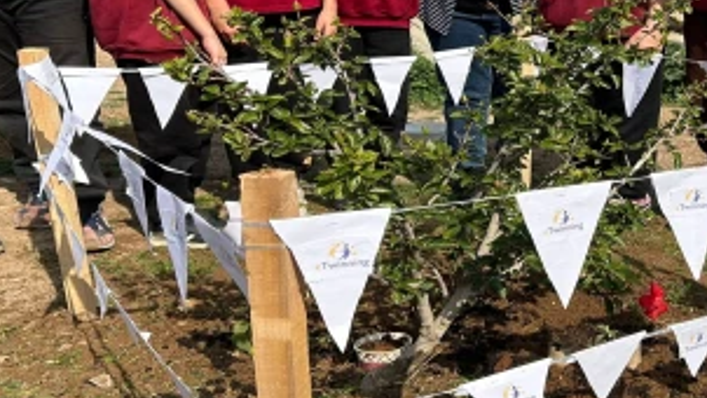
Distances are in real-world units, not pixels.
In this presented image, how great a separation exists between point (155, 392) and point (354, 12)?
2.18 meters

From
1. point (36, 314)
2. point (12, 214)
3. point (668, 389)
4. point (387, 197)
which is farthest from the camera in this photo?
point (12, 214)

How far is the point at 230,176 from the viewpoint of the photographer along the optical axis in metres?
5.87

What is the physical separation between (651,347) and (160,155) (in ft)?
7.72

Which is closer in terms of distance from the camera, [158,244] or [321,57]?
[321,57]

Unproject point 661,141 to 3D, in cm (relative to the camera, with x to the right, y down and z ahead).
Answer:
(97, -18, 292)

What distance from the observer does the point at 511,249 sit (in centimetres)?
274

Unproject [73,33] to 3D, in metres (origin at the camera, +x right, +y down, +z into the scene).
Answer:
(-1.33, -0.80, 4.84)

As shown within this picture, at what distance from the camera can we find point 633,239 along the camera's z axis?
15.5 ft

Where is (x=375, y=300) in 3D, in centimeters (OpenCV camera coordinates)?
(10, 42, 401)

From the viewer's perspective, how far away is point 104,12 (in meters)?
4.29

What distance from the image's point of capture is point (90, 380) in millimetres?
3656

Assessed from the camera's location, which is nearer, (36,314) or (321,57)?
(321,57)

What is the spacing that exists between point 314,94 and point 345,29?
0.79 ft

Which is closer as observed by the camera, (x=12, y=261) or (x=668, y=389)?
(x=668, y=389)

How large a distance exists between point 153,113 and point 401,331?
1582mm

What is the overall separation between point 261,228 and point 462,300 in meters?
1.12

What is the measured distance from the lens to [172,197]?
101 inches

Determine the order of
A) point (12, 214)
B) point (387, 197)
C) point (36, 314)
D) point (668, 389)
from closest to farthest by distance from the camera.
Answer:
1. point (387, 197)
2. point (668, 389)
3. point (36, 314)
4. point (12, 214)

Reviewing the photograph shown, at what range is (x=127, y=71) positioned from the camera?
378 centimetres

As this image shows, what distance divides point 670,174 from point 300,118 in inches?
41.3

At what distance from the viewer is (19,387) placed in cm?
366

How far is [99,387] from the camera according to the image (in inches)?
142
